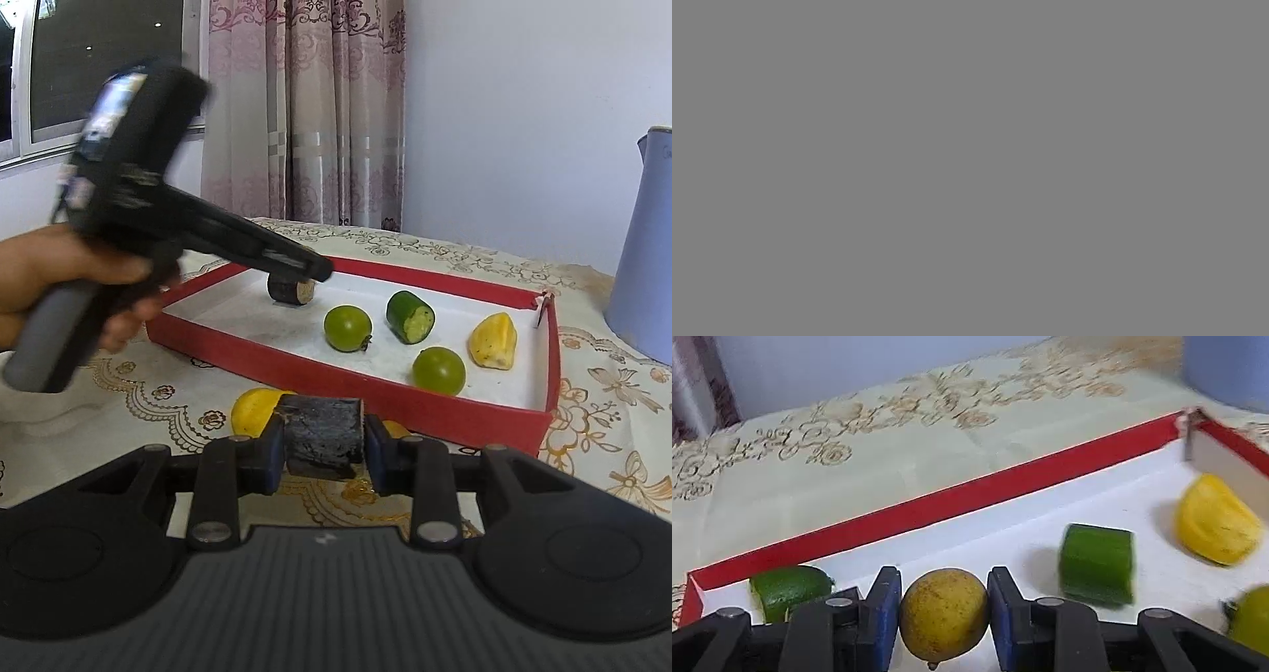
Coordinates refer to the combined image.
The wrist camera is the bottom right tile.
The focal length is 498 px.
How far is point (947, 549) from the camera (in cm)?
26.7
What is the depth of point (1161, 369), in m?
0.43
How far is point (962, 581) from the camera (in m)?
0.14
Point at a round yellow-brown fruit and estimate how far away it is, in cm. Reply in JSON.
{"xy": [944, 622], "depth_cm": 12.6}
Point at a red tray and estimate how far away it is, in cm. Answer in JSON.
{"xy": [934, 506], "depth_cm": 26.3}
